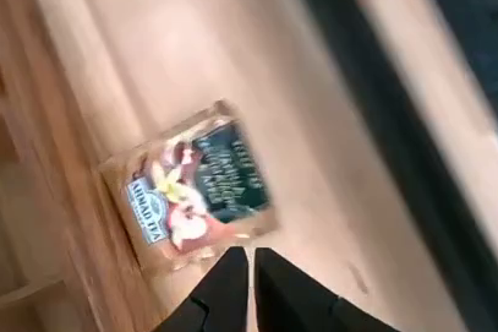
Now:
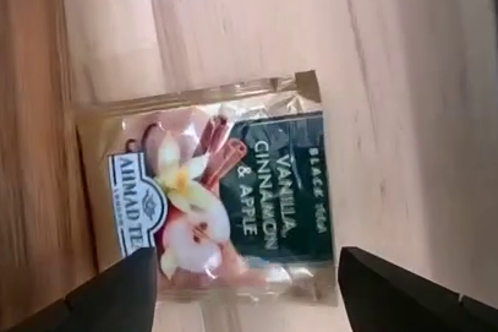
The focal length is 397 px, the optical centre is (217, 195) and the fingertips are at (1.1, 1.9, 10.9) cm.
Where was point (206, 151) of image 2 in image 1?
[177, 164]
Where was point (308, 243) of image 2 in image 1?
[254, 197]
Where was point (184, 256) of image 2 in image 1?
[185, 231]
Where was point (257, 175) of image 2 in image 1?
[211, 167]
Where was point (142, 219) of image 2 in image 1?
[153, 216]
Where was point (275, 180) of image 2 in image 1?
[222, 167]
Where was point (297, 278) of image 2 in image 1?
[255, 222]
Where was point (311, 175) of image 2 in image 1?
[239, 157]
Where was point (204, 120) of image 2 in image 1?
[172, 147]
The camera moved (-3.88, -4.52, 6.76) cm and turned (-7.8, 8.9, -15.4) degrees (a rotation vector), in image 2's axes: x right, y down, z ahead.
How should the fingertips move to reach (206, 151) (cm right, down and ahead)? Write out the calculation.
Match in image 1: (177, 164)
Lens distortion: small
Without the rotation = (177, 164) rotated by (7.8, -8.9, 15.4) degrees = (130, 89)
Shift in x = 130 - 206 = -76 px
Pixels from centre = 130 - 217 = -87 px
Depth = (focal length * move right - pixels from centre * move ahead) / shift = (397 * (-3.88) - (-87) * 6.76) / (-76) = (-1540.36 - (-588.12)) / (-76) = -952.24 / (-76) = 12.5 cm
Right of the camera = (x - centre x) * depth / focal length = (206 - 217) * 12.5 / 397 = -0.3 cm
Down from the camera = (y - centre y) * depth / focal length = (151 - 195) * 12.5 / 397 = -1.4 cm
Offset = (right, down, depth) - fingertips = (-0.3, -1.4, 12.5) - (1.1, 1.9, 10.9) = (-1.4, -3.3, 1.6) cm
If I closed now, would that point be between the fingertips? no
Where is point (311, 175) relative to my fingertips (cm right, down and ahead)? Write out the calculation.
Match in image 1: (239, 157)
Lens distortion: small
Without the rotation = (239, 157) rotated by (7.8, -8.9, 15.4) degrees = (195, 101)
Shift in x = 195 - 311 = -116 px
Pixels from centre = 195 - 217 = -22 px
Depth = (focal length * move right - pixels from centre * move ahead) / shift = (397 * (-3.88) - (-22) * 6.76) / (-116) = (-1540.36 - (-148.72)) / (-116) = -1391.64 / (-116) = 12.0 cm
Right of the camera = (x - centre x) * depth / focal length = (311 - 217) * 12.0 / 397 = 2.8 cm
Down from the camera = (y - centre y) * depth / focal length = (175 - 195) * 12.0 / 397 = -0.6 cm
Offset = (right, down, depth) - fingertips = (2.8, -0.6, 12.0) - (1.1, 1.9, 10.9) = (1.7, -2.5, 1.1) cm
If I closed now, would that point be between the fingertips? no
